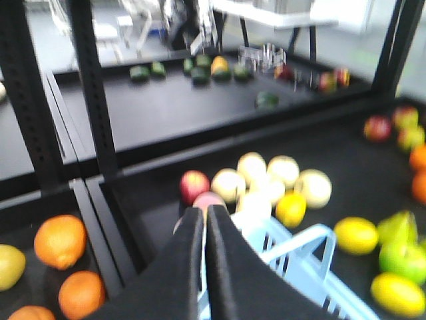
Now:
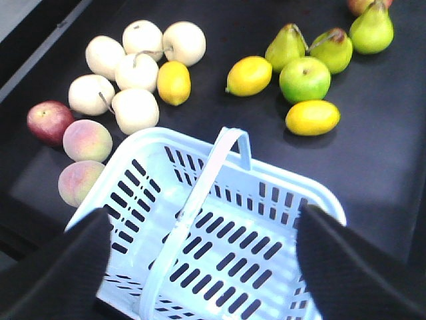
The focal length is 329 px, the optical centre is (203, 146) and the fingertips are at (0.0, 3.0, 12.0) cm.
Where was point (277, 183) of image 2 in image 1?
[342, 304]
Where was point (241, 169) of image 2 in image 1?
[316, 276]
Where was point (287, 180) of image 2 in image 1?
[352, 305]
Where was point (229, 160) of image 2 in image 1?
[309, 263]
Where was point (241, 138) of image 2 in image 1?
[329, 242]
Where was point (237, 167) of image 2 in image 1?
[314, 272]
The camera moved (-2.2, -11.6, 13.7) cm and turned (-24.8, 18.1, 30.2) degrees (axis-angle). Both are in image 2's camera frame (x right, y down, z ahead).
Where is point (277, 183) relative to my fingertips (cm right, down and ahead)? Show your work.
In image 1: (342, 304)
Lens distortion: small
Without the rotation = (342, 304) rotated by (24.8, -18.1, -30.2) degrees = (245, 98)
Parallax in y = 98 - 183 = -85 px
Pixels from centre = 98 - 146 = -48 px
Depth = (focal length * move down - pixels from centre * move ahead) / parallax = (329 * (-11.6) - (-48) * 13.7) / (-85) = (-3816.4 - (-657.6)) / (-85) = -3158.8 / (-85) = 37.2 cm
Right of the camera = (x - centre x) * depth / focal length = (277 - 203) * 37.2 / 329 = 8.4 cm
Down from the camera = (y - centre y) * depth / focal length = (183 - 146) * 37.2 / 329 = 4.2 cm
Offset = (right, down, depth) - fingertips = (8.4, 4.2, 37.2) - (0.0, 3.0, 12.0) = (8.4, 1.2, 25.2) cm
Between the fingers? no
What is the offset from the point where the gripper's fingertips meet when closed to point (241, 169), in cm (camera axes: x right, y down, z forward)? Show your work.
In image 1: (316, 276)
Lens distortion: small
Without the rotation = (316, 276) rotated by (24.8, -18.1, -30.2) degrees = (218, 89)
Parallax in y = 89 - 169 = -80 px
Pixels from centre = 89 - 146 = -57 px
Depth = (focal length * move down - pixels from centre * move ahead) / parallax = (329 * (-11.6) - (-57) * 13.7) / (-80) = (-3816.4 - (-780.9)) / (-80) = -3035.5 / (-80) = 37.9 cm
Right of the camera = (x - centre x) * depth / focal length = (241 - 203) * 37.9 / 329 = 4.4 cm
Down from the camera = (y - centre y) * depth / focal length = (169 - 146) * 37.9 / 329 = 2.6 cm
Offset = (right, down, depth) - fingertips = (4.4, 2.6, 37.9) - (0.0, 3.0, 12.0) = (4.4, -0.4, 25.9) cm
Between the fingers? no
